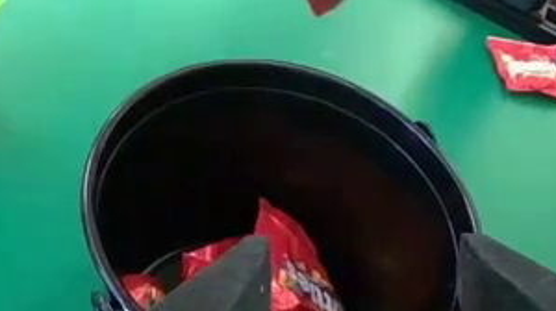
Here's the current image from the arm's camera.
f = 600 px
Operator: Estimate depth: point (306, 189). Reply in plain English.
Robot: I'd say 29 cm.
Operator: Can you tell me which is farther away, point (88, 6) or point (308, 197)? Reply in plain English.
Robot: Point (88, 6) is deeper.
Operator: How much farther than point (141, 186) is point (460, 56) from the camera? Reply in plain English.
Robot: Depth difference is 28 cm.
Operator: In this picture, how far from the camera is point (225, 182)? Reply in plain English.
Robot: Roughly 29 cm.
